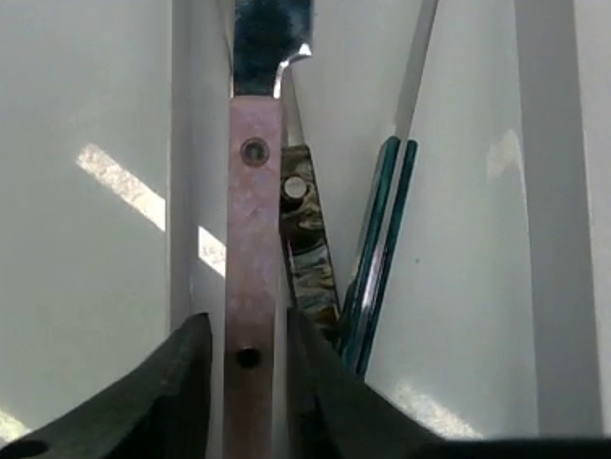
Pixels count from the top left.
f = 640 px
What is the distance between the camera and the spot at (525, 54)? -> 19.3 cm
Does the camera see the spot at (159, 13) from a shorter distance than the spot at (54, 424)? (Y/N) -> N
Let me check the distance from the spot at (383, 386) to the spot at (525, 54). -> 10.6 cm
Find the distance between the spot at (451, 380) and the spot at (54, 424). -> 12.6 cm
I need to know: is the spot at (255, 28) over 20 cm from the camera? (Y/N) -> N
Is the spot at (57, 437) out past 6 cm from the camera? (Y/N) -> Y
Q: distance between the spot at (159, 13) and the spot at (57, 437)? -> 14.7 cm
